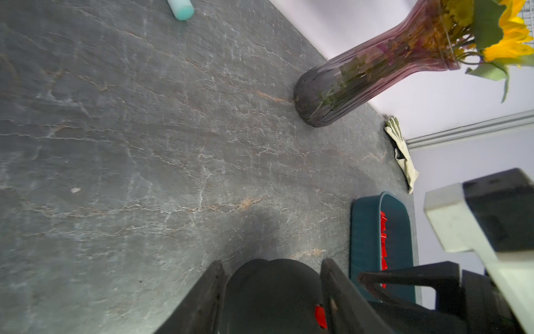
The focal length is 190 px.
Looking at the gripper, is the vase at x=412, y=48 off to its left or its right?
I'd say right.
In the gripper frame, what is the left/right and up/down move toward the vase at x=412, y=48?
You'd move 17.3 centimeters right and 10.3 centimeters up.
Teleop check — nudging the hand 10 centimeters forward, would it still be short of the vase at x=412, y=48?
yes
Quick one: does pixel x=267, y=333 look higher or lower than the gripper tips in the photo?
Pixel x=267, y=333 is lower in the photo.
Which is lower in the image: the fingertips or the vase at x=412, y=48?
The fingertips are lower in the image.
